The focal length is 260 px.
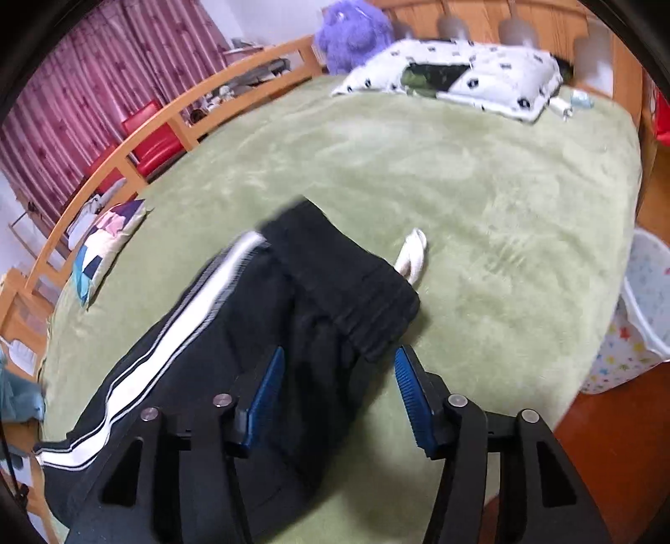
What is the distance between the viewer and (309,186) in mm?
336

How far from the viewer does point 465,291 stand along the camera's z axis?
0.586 ft

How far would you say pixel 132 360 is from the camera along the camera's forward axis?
0.221 metres

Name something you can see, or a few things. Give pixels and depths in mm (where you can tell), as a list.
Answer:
- white basket [645, 293]
- pants [218, 334]: 189 mm
- spotted pillow [481, 70]
- white drawstring [413, 250]: 203 mm
- ribbed black waistband [347, 275]: 158 mm
- purple plush toy [356, 33]

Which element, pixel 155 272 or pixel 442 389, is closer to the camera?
pixel 442 389

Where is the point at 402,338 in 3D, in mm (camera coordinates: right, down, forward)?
(44, 38, 177)

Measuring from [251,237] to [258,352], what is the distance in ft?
0.307

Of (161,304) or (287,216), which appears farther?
(161,304)

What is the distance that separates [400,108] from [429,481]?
0.593 meters

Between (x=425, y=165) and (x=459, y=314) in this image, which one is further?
(x=425, y=165)

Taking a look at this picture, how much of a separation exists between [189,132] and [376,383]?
111.9 cm

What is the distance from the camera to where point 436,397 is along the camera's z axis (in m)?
0.080

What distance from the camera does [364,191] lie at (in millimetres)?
287

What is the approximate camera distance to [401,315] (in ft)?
0.484

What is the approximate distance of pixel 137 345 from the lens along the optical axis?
0.234 meters

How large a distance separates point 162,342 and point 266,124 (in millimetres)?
740

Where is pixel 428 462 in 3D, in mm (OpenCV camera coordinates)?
(54, 108, 124)

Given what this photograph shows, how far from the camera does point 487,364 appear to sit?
145 millimetres
